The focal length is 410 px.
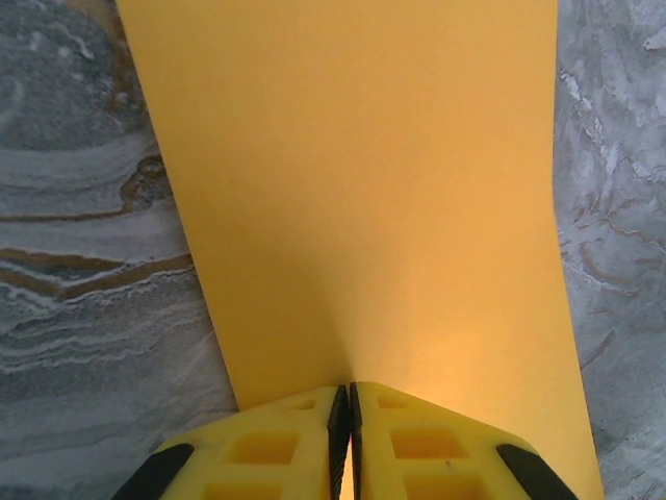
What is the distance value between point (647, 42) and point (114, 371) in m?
0.158

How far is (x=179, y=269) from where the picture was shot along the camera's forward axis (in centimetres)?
6.7

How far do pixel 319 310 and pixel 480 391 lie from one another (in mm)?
61

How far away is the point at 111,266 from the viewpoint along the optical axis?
0.062 meters

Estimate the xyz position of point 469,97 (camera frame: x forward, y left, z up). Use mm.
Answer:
(88, -29, 33)

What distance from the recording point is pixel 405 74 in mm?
79

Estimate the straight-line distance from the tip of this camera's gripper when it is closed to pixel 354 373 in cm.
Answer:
0.8

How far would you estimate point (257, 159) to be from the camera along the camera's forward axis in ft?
0.222

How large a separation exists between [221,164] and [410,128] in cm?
3.9

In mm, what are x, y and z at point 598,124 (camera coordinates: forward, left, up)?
(116, -75, 36)

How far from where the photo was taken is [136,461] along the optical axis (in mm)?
72

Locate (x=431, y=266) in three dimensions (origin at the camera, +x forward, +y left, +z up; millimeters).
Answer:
(94, -21, -4)

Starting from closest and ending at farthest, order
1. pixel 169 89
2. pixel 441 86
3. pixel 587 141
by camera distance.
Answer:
1. pixel 169 89
2. pixel 441 86
3. pixel 587 141

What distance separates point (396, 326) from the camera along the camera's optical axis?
0.305ft

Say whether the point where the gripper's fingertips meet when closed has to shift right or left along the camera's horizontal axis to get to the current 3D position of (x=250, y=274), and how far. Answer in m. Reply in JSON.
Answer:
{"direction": "left", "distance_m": 0.017}

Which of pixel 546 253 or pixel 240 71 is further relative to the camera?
pixel 546 253

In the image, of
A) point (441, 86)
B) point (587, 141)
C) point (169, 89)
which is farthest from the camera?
point (587, 141)

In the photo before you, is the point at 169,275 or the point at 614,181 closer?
the point at 169,275

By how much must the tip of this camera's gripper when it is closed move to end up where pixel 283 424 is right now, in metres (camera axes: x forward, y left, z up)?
(-0.022, 0.011, 0.005)

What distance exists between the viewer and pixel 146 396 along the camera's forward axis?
0.228 feet

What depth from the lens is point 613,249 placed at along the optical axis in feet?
0.451

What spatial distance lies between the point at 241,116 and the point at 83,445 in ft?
0.195

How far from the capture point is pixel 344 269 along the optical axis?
0.082m

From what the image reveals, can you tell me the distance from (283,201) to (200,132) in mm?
18

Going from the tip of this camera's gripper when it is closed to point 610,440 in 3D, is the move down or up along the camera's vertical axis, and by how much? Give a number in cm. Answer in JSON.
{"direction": "down", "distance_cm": 4.8}

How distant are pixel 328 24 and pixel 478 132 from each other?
4.3 cm
